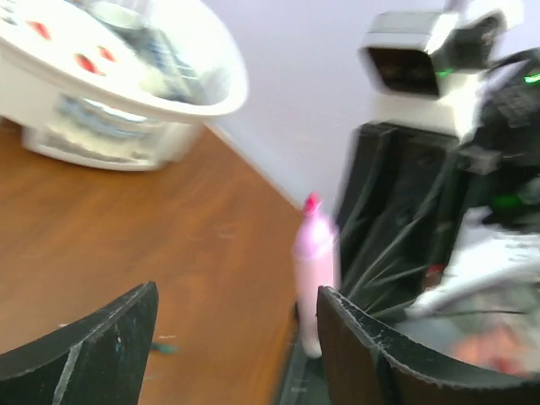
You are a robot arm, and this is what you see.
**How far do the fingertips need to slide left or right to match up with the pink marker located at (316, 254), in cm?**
right by 3.8

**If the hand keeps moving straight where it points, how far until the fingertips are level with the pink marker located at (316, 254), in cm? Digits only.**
3.0

